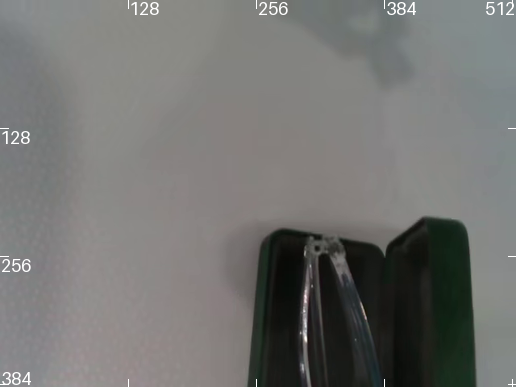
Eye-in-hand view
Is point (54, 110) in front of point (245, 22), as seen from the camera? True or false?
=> True
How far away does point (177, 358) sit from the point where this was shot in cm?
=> ~23.3 cm
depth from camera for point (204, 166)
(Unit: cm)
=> ~26.5 cm
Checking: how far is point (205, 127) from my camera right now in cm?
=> ~27.2 cm
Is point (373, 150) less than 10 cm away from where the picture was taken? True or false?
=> False
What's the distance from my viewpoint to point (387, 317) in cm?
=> ~25.0 cm
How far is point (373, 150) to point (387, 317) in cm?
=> ~10.8 cm
